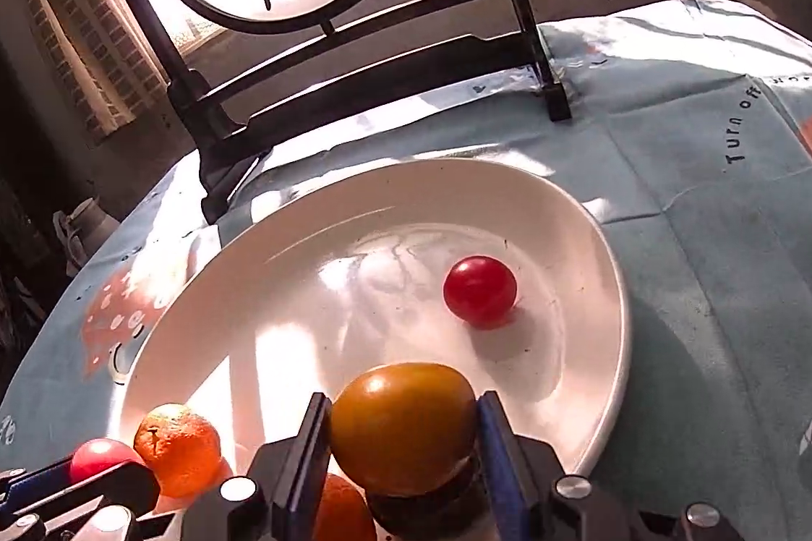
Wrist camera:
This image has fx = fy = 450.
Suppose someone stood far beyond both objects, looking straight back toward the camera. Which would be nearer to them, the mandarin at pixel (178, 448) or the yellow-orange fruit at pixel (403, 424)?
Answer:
the mandarin
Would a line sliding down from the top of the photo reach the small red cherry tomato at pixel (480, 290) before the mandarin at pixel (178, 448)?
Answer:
yes
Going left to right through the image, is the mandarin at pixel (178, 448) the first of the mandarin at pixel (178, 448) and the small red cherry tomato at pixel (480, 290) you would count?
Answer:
yes
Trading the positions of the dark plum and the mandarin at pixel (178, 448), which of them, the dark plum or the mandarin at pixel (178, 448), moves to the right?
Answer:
the mandarin
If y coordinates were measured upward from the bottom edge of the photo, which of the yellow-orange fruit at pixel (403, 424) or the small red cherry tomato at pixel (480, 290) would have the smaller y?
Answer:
the yellow-orange fruit
